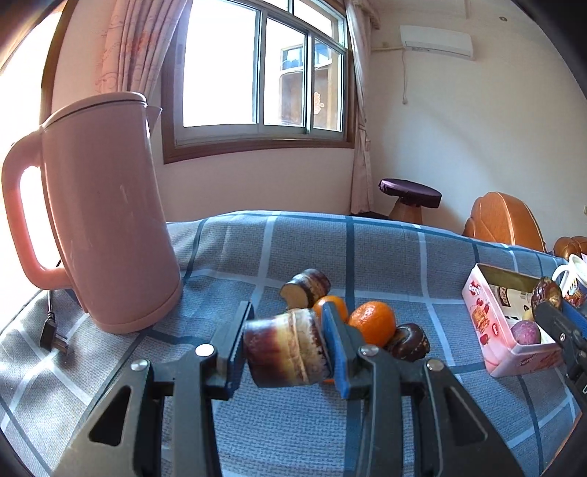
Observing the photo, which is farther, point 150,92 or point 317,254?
point 150,92

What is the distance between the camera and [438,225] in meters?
2.060

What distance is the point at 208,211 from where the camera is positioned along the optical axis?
1.076 m

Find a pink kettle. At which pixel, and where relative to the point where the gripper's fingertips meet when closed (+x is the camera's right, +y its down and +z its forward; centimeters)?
[105, 219], offset (-15.6, -6.2, 1.5)

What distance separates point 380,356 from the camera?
0.070 metres

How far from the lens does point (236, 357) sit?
3.07 inches

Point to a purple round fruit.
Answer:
(525, 331)

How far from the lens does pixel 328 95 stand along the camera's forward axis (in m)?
1.673

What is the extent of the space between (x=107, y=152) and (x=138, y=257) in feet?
0.339

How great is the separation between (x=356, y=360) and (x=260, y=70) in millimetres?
1471

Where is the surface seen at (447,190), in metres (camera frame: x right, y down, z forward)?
(1.688, -0.636, 1.861)

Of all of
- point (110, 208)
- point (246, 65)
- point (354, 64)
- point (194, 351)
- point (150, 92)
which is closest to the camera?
point (194, 351)

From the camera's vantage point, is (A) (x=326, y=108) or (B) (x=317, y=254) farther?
(A) (x=326, y=108)

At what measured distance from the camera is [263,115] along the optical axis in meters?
1.177

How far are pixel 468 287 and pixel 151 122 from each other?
0.430 m

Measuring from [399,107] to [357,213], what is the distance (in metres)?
1.313

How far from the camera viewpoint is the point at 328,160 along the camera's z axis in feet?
5.857

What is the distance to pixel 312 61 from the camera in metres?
1.270

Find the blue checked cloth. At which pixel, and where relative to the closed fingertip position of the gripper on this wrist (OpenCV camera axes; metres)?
(404, 257), offset (0.152, -0.026, 0.132)

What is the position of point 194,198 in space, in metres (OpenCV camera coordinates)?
(-0.440, -0.251, 0.985)
